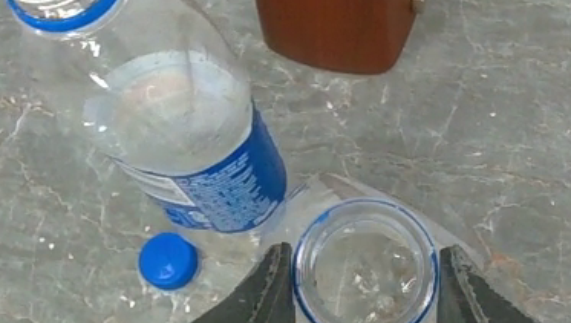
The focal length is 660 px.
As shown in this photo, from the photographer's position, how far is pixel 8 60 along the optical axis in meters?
0.449

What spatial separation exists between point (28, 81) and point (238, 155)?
24.6cm

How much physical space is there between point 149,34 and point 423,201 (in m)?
0.218

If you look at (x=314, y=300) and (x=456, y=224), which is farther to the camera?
(x=456, y=224)

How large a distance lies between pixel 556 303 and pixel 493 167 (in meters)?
0.083

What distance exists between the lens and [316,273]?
0.144 m

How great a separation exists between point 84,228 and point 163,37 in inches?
9.02

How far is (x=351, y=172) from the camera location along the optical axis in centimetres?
38.1

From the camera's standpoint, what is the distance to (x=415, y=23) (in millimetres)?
411

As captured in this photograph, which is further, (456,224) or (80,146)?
(80,146)

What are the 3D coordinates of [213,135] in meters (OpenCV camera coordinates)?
(-0.023, -0.008, 0.225)

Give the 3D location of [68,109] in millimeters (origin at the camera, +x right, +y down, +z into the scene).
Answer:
(-68, -16, 222)

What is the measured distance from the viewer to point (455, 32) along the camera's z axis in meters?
0.404

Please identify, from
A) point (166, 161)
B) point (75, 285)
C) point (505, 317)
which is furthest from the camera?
point (75, 285)

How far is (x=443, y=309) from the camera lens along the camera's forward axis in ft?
0.413

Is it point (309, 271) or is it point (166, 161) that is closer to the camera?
point (309, 271)

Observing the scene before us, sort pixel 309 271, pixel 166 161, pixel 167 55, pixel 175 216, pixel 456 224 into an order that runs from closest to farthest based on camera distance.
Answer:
pixel 309 271, pixel 167 55, pixel 166 161, pixel 175 216, pixel 456 224

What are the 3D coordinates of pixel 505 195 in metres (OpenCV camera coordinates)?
(0.124, 0.019, 0.360)

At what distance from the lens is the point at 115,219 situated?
1.295 feet

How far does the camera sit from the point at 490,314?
0.097 metres

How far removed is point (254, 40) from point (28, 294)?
0.649 feet

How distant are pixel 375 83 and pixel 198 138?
0.202 metres

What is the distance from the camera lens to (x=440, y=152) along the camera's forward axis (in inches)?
14.80
